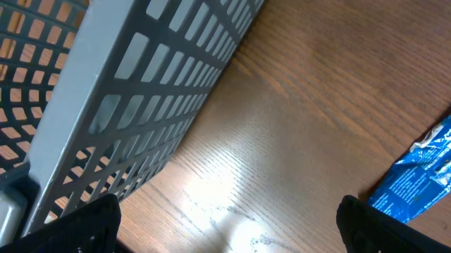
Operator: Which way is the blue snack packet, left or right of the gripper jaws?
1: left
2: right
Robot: 2
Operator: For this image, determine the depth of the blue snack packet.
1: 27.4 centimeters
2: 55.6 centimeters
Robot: 1
